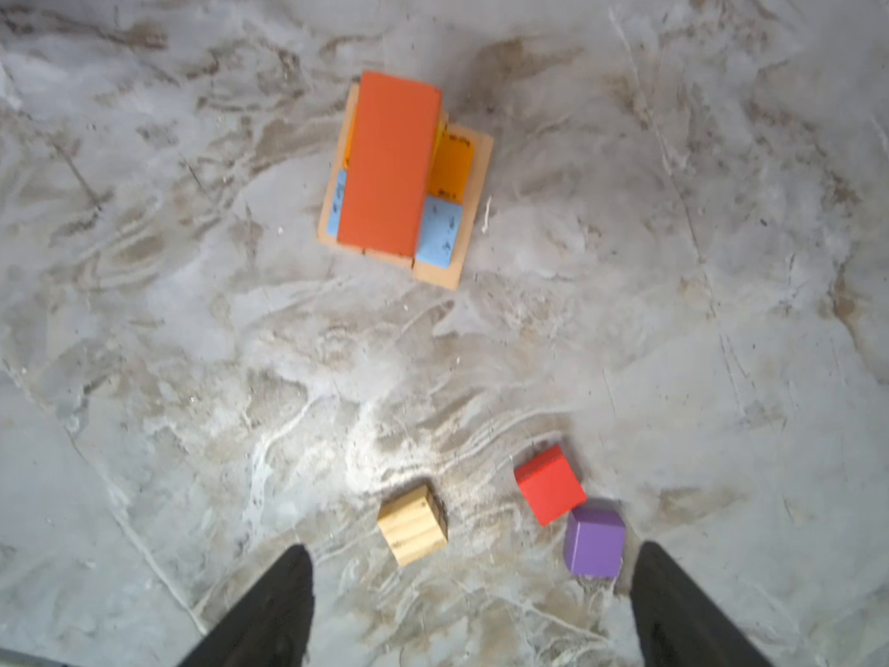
Question: With an aperture of 0.012m, is the gripper wide enough for the red wooden cube @ (x=550, y=487)?
Answer: no

Question: Does the purple cube @ (x=594, y=528) have a width larger than 0.079m?
Answer: no

Question: In the picture, would the red wooden cube @ (x=550, y=487) be moved right or left to get to the small tan wooden cube @ (x=412, y=520)?
Answer: left

